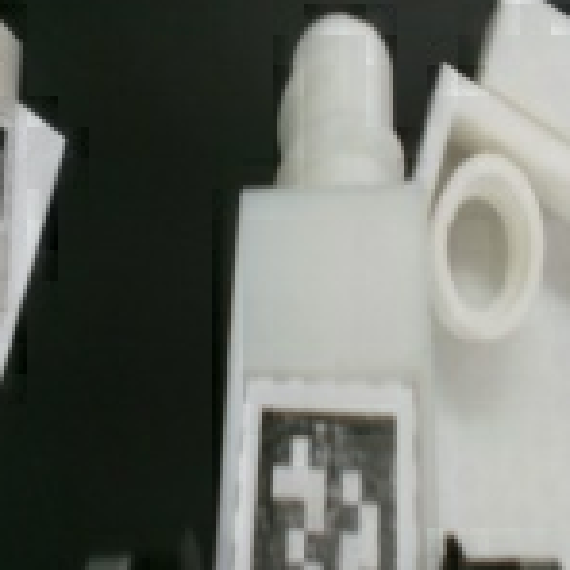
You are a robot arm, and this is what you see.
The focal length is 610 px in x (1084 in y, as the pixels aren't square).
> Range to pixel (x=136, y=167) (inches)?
9.1 inches
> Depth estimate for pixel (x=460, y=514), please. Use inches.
8.3 inches
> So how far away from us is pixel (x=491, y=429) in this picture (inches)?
8.3 inches
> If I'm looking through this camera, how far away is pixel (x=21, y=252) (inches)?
9.2 inches
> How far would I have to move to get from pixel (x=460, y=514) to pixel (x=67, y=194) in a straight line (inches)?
6.3 inches
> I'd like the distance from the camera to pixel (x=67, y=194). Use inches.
9.2 inches
